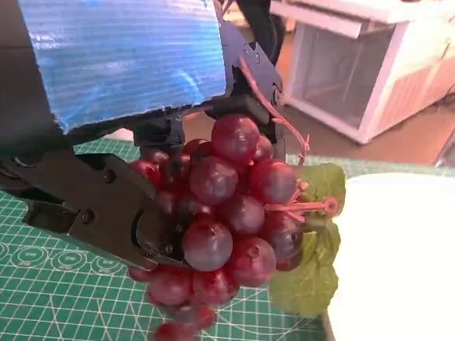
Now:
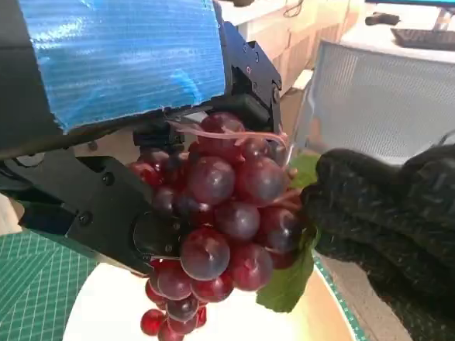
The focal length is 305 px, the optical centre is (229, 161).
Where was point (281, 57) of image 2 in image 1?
[430, 70]
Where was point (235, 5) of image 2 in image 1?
[400, 0]
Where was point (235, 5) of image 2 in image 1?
[400, 1]
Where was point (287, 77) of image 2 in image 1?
[428, 94]
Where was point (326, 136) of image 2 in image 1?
out of view
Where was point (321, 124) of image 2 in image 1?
out of view
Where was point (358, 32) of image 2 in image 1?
out of view
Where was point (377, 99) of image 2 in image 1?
out of view
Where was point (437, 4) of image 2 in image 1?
out of view
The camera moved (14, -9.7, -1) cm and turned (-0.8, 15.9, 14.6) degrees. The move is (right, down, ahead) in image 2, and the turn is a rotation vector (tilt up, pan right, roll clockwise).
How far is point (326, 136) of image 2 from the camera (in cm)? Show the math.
Match in image 1: out of view, so can't triangulate
Depth ≈ 106.5 cm
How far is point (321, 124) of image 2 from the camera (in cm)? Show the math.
Match in image 1: out of view, so can't triangulate
Depth ≈ 104.3 cm
